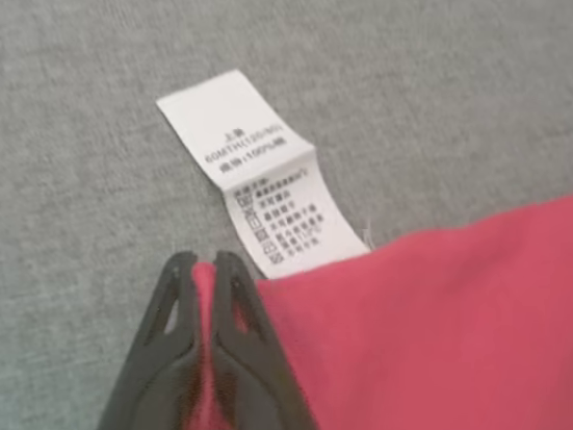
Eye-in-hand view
<question>Is the white care label @ column 265, row 178 less than 20 cm from the camera?</question>
<answer>Yes.</answer>
<question>between the spot at pixel column 98, row 231 and the spot at pixel column 41, row 16 which is further from camera</question>
<answer>The spot at pixel column 41, row 16.</answer>
<question>How far off is the spot at pixel column 101, row 136 from whoever took this picture? Give it in centimetres.</question>
<answer>Approx. 12.5 cm.</answer>
<question>Tell me the distance from the camera to the spot at pixel column 475, row 150. Give it in centimetres.</question>
<answer>Approx. 15.1 cm.</answer>
<question>What's the z-distance of the spot at pixel column 320, row 64 from the camera? Give it in centimetres.</question>
<answer>Approx. 15.1 cm.</answer>
<question>So how far away from us is the spot at pixel column 20, row 39 in this picture? Give it in centimetres.</question>
<answer>Approx. 13.2 cm.</answer>
